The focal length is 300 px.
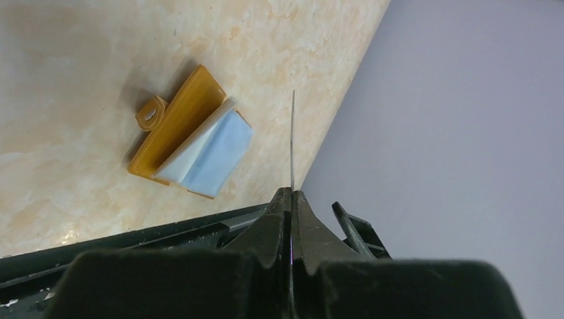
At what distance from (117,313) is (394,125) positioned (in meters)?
0.80

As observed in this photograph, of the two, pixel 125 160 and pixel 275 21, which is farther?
pixel 275 21

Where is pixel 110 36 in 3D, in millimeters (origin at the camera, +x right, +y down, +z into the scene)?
(-104, -75, 185)

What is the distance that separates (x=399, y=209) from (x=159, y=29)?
27.30 inches

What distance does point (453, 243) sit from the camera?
0.71 meters

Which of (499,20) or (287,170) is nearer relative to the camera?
(287,170)

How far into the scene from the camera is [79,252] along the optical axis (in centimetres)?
24.6

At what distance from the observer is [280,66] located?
0.39 metres

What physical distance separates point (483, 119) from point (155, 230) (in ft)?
2.41

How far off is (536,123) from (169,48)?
78.9cm

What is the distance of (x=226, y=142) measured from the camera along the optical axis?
32.9cm

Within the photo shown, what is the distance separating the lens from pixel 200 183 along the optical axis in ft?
1.06

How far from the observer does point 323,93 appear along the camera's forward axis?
0.60 m

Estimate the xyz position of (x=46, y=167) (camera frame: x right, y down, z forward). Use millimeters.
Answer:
(-145, 5, 189)

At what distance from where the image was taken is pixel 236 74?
318mm

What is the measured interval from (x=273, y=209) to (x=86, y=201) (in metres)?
0.18

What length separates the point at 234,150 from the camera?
0.35 metres

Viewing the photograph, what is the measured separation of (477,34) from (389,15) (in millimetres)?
216

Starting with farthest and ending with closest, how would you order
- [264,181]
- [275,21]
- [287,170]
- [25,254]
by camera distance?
[287,170], [264,181], [275,21], [25,254]

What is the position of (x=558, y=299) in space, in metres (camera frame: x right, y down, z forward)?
(0.597, 0.303, 0.637)

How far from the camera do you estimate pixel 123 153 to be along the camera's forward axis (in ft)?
0.77

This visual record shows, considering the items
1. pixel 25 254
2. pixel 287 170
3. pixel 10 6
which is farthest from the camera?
pixel 287 170

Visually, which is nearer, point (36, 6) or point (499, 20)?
point (36, 6)
